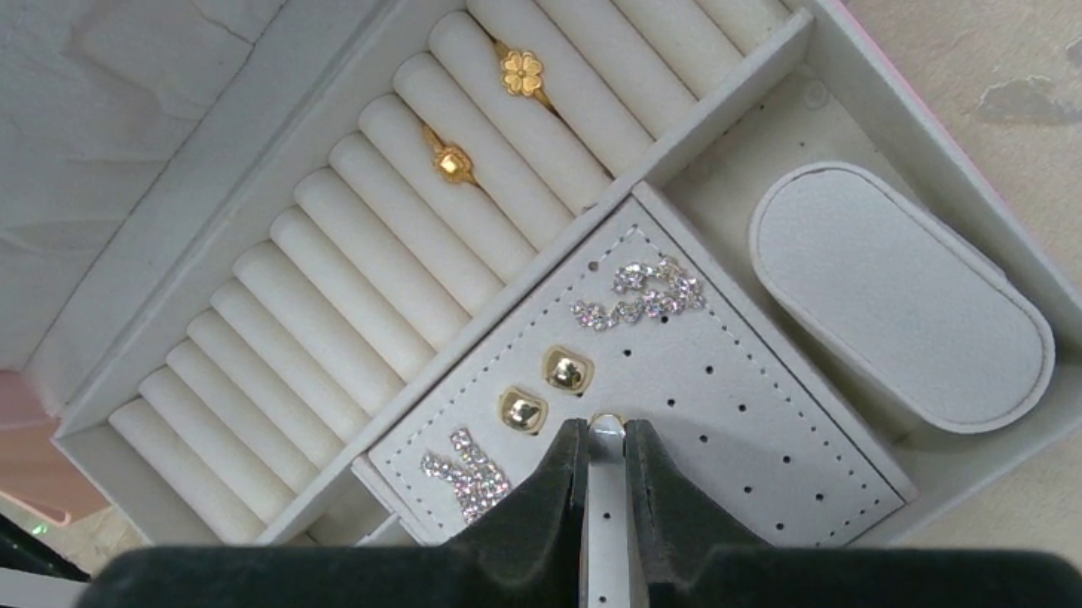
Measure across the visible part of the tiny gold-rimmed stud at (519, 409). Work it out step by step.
Physical span ≈ 1.2 cm
Endpoints: (500, 400), (542, 421)
Span in the image = √((542 - 500)² + (421 - 400)²) = 47 px
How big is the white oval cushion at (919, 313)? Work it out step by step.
Physical span ≈ 7.1 cm
Endpoints: (767, 192), (1033, 404)
Span in the image = √((1033 - 767)² + (404 - 192)²) = 340 px
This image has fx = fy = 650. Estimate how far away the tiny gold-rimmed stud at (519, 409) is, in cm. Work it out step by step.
Distance from the camera = focal length × physical span / span in the image = 650 × 1.2 / 47 = 16.6 cm
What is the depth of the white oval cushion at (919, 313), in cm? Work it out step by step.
Distance from the camera = focal length × physical span / span in the image = 650 × 7.1 / 340 = 13.6 cm
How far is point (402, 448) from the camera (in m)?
0.174
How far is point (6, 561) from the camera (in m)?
0.310
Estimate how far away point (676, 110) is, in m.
0.150
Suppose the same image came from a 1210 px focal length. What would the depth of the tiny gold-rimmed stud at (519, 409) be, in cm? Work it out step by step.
Distance from the camera = focal length × physical span / span in the image = 1210 × 1.2 / 47 = 30.9 cm
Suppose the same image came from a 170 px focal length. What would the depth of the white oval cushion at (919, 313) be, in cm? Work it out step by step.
Distance from the camera = focal length × physical span / span in the image = 170 × 7.1 / 340 = 3.5 cm
